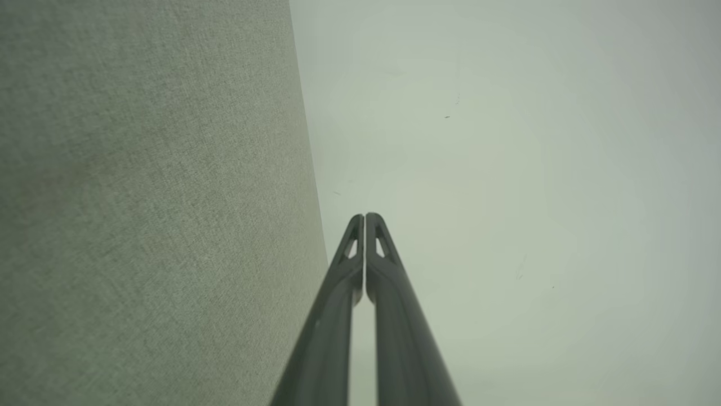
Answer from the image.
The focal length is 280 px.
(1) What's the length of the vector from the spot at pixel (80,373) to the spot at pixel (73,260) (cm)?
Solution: 5.4 centimetres
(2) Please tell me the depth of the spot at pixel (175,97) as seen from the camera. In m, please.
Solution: 0.167 metres
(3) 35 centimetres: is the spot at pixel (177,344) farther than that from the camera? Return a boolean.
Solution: false
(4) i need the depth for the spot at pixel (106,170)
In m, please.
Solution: 0.129 metres
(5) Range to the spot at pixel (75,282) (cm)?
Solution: 11.7 centimetres
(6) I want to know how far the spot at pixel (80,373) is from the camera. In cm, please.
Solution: 11.9 centimetres
